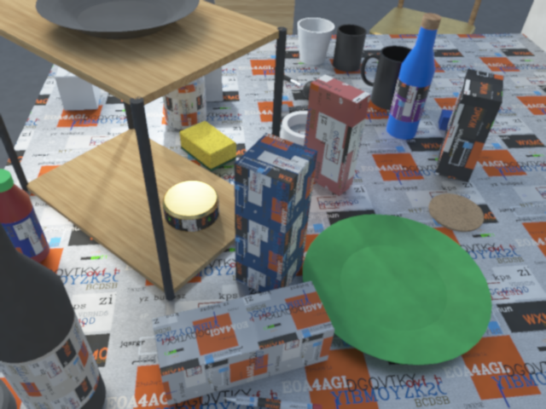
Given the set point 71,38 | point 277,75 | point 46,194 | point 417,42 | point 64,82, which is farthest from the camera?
point 64,82

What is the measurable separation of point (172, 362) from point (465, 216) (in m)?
0.523

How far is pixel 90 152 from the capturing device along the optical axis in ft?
2.768

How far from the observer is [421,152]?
2.970ft

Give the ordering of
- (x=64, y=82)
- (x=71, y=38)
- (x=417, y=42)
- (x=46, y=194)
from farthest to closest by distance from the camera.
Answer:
(x=64, y=82) → (x=417, y=42) → (x=46, y=194) → (x=71, y=38)

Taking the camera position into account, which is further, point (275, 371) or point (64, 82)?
point (64, 82)

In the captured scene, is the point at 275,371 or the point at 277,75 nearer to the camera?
the point at 275,371

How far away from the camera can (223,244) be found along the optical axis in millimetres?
698

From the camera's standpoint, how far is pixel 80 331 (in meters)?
0.451

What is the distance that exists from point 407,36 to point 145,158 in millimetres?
1060

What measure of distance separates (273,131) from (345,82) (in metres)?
0.505

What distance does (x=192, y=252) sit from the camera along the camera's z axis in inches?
26.89

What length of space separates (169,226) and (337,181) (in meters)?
0.282

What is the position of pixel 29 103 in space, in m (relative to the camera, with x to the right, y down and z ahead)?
(-1.308, -0.543, 2.545)

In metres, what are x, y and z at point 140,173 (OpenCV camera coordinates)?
(-0.226, -0.053, 0.808)

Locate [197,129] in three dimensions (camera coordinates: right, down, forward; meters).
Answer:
(-0.138, -0.138, 0.863)

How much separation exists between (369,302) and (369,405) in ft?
0.458

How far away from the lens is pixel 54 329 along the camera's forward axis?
1.313 ft

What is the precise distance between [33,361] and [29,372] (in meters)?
0.017

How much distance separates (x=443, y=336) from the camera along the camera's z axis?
1.959 ft

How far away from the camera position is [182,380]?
1.649 ft

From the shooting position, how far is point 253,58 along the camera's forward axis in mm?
1166
